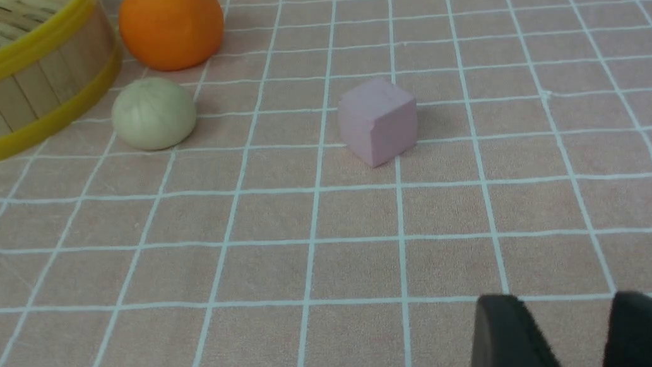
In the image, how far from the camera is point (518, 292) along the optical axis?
0.271 meters

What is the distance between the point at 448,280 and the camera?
0.281 m

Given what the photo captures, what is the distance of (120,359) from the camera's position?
0.890 ft

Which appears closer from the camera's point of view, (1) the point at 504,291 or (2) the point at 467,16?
(1) the point at 504,291

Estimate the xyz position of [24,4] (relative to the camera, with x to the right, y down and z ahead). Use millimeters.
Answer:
(-249, -147, 483)

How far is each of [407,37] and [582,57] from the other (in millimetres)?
129

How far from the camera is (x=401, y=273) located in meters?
0.287

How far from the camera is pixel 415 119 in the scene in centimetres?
34.6

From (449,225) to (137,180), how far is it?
196 mm

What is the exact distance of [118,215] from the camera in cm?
34.4

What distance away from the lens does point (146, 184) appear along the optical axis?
36.1cm

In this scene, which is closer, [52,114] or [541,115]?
[541,115]

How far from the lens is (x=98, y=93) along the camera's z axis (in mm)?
437

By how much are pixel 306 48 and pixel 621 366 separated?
1.266 ft

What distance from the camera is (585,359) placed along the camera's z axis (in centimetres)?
24.3

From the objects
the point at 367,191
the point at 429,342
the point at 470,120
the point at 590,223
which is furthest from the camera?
the point at 470,120

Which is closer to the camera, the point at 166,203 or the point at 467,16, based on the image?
the point at 166,203

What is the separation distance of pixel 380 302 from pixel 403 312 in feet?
0.040

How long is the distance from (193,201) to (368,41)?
0.201 metres

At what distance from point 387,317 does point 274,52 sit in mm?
264

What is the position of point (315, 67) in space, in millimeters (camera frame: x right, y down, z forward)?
(-8, -88, 437)

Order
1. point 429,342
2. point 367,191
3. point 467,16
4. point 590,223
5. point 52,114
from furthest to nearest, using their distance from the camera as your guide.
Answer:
1. point 467,16
2. point 52,114
3. point 367,191
4. point 590,223
5. point 429,342

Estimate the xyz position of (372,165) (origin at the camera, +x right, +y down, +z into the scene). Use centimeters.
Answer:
(2.8, -1.1, 34.6)
